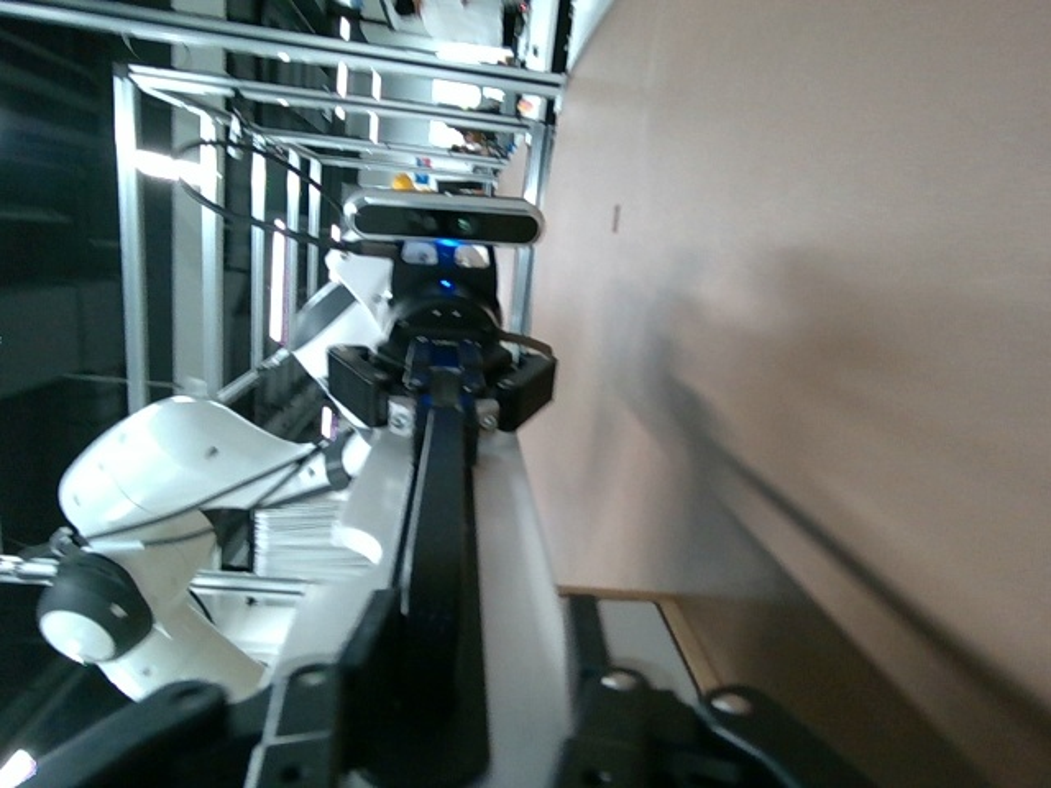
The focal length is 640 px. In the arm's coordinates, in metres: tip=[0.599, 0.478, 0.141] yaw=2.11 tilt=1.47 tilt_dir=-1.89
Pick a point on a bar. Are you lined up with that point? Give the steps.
Bar: pixel (434, 560)
Where the gripper would land, going straight down: (499, 628)
Error right in the picture ≈ 0.020 m (measured parallel to the ground, though from here the point appears left of the landing spot)
Error up in the picture ≈ 0.008 m
Picture right, in the arm's axes = (cos(yaw), sin(yaw)) = (cos(2.11), sin(2.11)) = (-0.513, 0.858)
Picture up, in the arm's axes = (-sin(yaw), cos(yaw)) = (-0.858, -0.513)
Move = error right × picture right + error up × picture up = 0.020 × (-0.513, 0.858) + 0.008 × (-0.858, -0.513) = (-0.017, 0.013) m
New position = tip + move = (0.599, 0.478) + (-0.017, 0.013) = (0.582, 0.491) m
Distance to move = √((-0.017)² + 0.013²) = 0.021 m
Lined up (within 0.02 m)? 0.021 ≥ 0.02, so no
